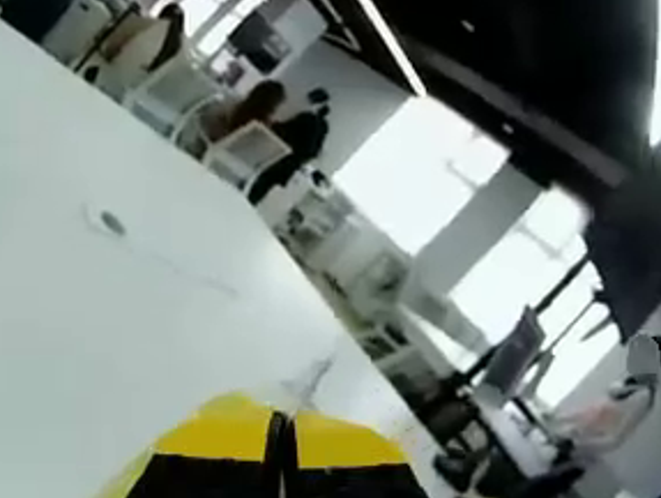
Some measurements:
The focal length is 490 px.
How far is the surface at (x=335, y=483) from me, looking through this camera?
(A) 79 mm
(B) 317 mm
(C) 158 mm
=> (A) 79 mm
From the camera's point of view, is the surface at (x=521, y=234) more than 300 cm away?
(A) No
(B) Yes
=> (B) Yes
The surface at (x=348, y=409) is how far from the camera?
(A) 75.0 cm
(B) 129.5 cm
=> (A) 75.0 cm
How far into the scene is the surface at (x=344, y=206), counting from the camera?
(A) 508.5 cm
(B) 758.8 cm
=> (A) 508.5 cm
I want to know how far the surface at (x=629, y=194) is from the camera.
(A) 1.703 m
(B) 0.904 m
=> (B) 0.904 m
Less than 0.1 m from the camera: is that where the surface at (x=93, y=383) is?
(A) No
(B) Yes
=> (A) No
